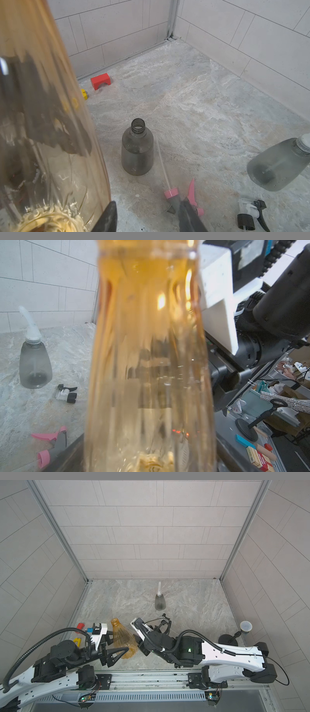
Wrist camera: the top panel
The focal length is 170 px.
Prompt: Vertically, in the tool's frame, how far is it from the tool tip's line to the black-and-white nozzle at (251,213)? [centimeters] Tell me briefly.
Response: I'd say 26.7 centimetres down.

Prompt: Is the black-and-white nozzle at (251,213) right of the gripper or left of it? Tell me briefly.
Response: Right, no doubt.

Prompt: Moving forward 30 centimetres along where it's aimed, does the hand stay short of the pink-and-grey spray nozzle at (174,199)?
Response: no

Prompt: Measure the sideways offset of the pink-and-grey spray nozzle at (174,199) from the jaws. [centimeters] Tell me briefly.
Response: Probably 5.6 centimetres to the right.

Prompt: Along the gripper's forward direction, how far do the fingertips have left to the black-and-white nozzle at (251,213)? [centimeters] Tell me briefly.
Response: The black-and-white nozzle at (251,213) is 18.3 centimetres ahead.

